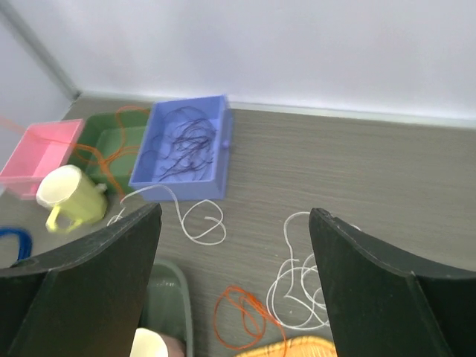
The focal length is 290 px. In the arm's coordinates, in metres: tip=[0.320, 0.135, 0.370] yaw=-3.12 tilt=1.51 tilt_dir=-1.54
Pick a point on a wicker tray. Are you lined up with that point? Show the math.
Wicker tray: pixel (306, 346)
Going straight down, the gripper lands at: (280, 329)
Gap right in the image: about 0.035 m
Gap up in the image: about -0.024 m
Image right, in the arm's axes = (cos(yaw), sin(yaw)) = (cos(-3.12), sin(-3.12)) = (-1.000, -0.022)
Image up, in the arm's axes = (-sin(yaw), cos(yaw)) = (0.022, -1.000)
Move = gap right * image right + gap up * image up = 0.035 * (-1.000, -0.022) + (-0.024) * (0.022, -1.000) = (-0.036, 0.023) m
New position = tip + move = (0.320, 0.135) + (-0.036, 0.023) = (0.284, 0.158) m
Length of the move = sqrt((-0.036)^2 + 0.023^2) = 0.043 m
Lined up (within 0.02 m)? 0.043 >= 0.02, so no
